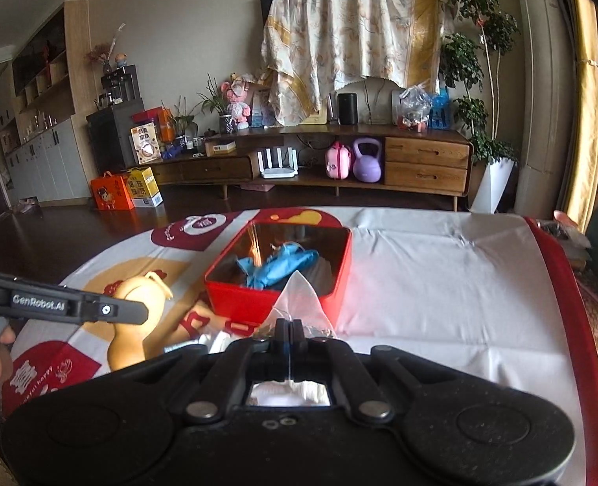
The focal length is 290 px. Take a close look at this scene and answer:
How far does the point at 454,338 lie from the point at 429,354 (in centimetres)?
5.1

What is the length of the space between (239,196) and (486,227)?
70.05 inches

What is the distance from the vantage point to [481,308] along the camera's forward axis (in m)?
0.364

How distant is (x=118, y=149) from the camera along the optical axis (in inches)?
79.52

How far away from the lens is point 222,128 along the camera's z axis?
184.7 cm

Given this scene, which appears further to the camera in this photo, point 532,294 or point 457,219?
point 457,219

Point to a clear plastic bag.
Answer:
[300,299]

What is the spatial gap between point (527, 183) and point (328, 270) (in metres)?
1.661

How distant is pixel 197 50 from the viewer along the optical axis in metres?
1.781

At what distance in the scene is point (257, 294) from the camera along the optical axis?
1.156 ft

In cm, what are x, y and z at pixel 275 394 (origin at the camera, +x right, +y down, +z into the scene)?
(-2.4, 15.8, 27.8)

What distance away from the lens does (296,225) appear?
500 millimetres

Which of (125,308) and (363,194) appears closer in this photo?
(125,308)

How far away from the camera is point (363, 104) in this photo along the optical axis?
1.757 meters

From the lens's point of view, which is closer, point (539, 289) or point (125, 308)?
point (125, 308)

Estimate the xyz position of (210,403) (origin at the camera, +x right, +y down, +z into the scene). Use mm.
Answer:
(-19, 35, 55)

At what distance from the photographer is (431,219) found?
0.600 m

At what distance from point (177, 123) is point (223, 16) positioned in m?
0.964
